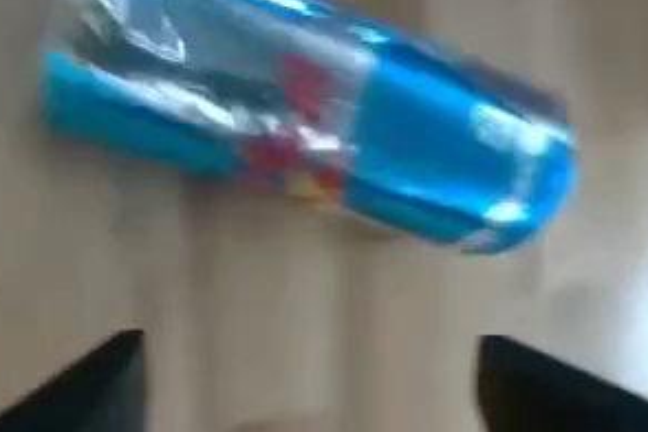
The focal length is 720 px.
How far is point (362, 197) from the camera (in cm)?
17.6
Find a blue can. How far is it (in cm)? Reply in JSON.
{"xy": [217, 73], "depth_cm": 15.8}
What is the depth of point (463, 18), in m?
0.241
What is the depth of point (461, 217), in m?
0.182
